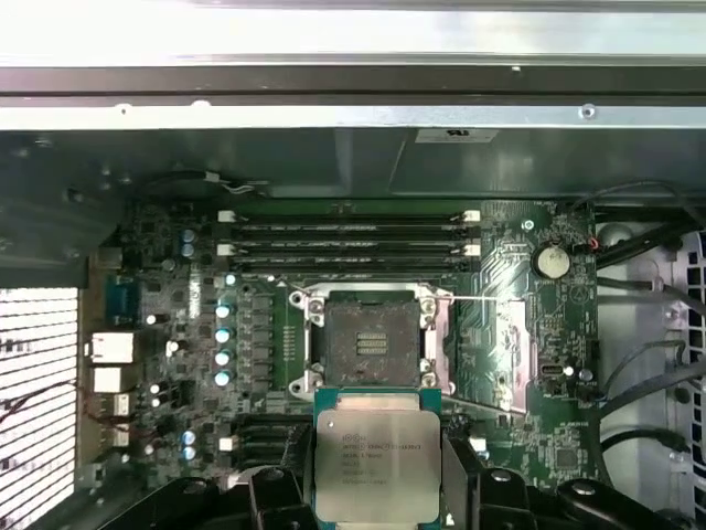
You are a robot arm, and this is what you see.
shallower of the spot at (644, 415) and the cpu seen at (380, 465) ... The cpu seen at (380, 465)
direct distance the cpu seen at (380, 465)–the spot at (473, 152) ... 5.2 inches
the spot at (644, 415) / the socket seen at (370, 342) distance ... 7.5 inches
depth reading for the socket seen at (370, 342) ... 10.7 inches
